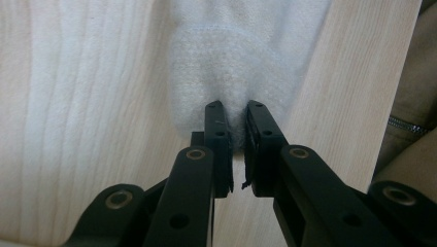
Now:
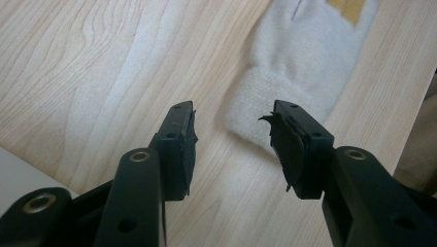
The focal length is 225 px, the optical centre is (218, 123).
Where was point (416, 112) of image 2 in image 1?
[410, 36]
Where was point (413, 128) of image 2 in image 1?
[408, 55]
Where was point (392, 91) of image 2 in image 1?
[377, 16]
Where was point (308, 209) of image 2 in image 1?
hidden
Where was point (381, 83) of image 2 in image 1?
[364, 10]
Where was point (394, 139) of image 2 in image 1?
[386, 77]
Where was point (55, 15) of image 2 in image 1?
out of view
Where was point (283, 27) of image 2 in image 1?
out of view
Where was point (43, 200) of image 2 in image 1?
on the gripper
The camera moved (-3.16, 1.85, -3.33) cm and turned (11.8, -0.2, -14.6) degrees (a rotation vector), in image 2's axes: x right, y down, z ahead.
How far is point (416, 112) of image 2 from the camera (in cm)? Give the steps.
Match in image 1: (410, 36)
Lens distortion: small
Without the rotation = (410, 36) rotated by (-11.8, 0.2, 14.6) degrees = (414, 134)
Disparity in y = 134 − 112 = 22 px
Pixels from centre = 134 − 123 = 11 px
Depth = (focal length × move down − pixels from centre × move ahead) ÷ disparity = (225 × 1.85 − 11 × (-3.33)) ÷ 22 = (416.25 − (-36.63)) ÷ 22 = 452.88 ÷ 22 = 20.6 cm
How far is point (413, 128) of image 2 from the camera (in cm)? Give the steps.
Match in image 1: (408, 55)
Lens distortion: small
Without the rotation = (408, 55) rotated by (-11.8, 0.2, 14.6) degrees = (411, 151)
Disparity in y = 151 − 128 = 23 px
Pixels from centre = 151 − 123 = 28 px
Depth = (focal length × move down − pixels from centre × move ahead) ÷ disparity = (225 × 1.85 − 28 × (-3.33)) ÷ 23 = (416.25 − (-93.24)) ÷ 23 = 509.49 ÷ 23 = 22.2 cm
